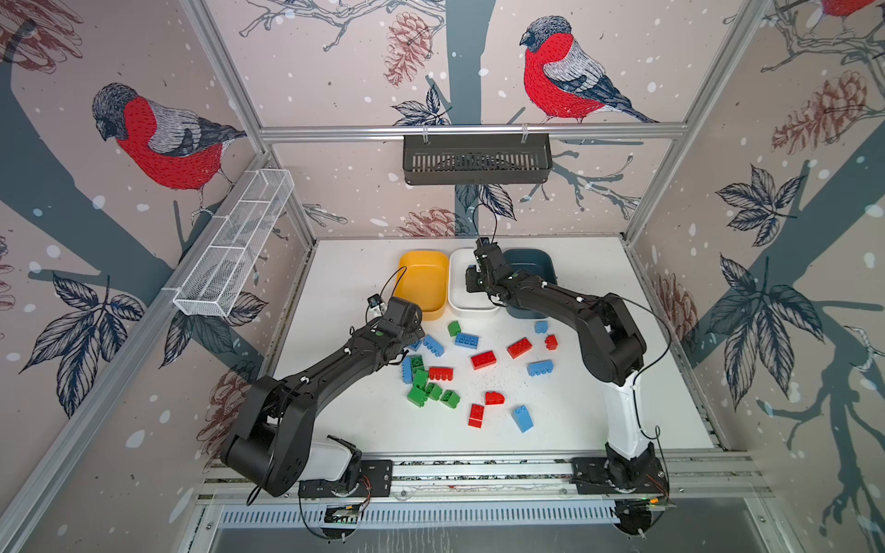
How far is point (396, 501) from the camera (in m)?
0.724
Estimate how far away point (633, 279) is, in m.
1.113
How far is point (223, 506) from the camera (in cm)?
72.4
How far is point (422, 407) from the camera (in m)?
0.848
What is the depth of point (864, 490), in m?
0.553
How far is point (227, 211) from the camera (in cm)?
79.5
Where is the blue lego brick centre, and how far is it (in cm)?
(463, 339), 94.9 cm
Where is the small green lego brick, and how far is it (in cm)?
(454, 327), 97.4 cm
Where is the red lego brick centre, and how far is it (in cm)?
(551, 340), 94.0 cm
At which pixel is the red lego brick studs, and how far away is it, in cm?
(435, 373), 88.4 cm
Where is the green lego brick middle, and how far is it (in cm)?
(433, 391), 85.2 cm
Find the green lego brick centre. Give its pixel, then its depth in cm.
(420, 377), 87.7 cm
